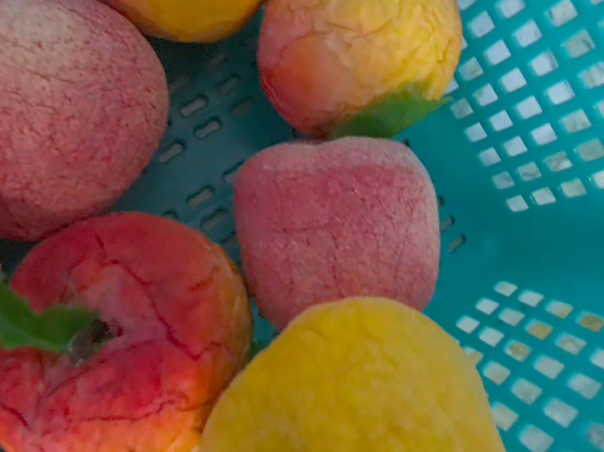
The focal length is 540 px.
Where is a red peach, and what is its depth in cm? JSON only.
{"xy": [334, 204], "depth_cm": 14.6}
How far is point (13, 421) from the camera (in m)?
0.121
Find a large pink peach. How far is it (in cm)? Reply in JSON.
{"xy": [30, 74], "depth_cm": 12.7}
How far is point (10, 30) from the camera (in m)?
0.127
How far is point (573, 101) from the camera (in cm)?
17.7
